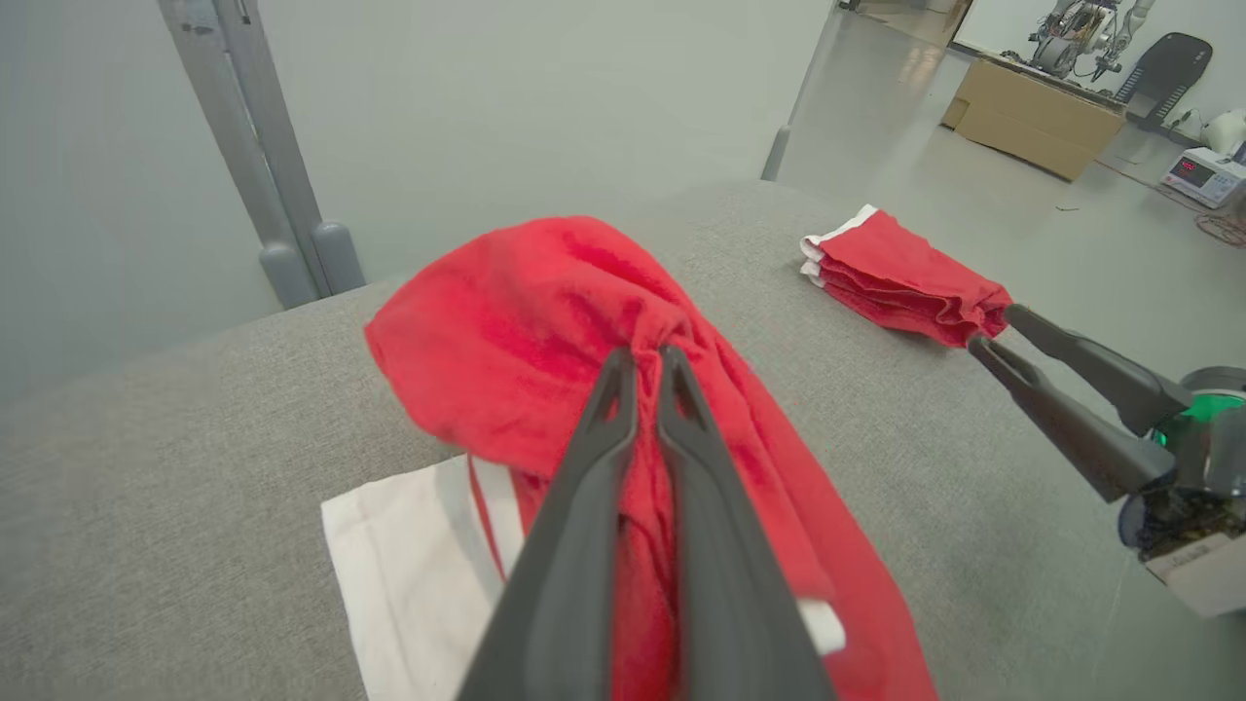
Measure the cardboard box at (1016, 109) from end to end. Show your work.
Physical span ≈ 61.9 cm
Edge pixels: (960, 86), (1106, 145)
Span in pixels = √((1106 − 960)² + (145 − 86)²) = 157 px
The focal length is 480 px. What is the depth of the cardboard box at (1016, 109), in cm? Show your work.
Depth = focal length × physical span ÷ span in pixels = 480 × 61.9 ÷ 157 = 189.2 cm
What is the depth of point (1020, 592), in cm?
26.7
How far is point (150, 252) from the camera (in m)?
0.479
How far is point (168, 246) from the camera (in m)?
0.488
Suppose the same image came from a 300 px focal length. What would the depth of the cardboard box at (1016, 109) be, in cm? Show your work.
Depth = focal length × physical span ÷ span in pixels = 300 × 61.9 ÷ 157 = 118.3 cm
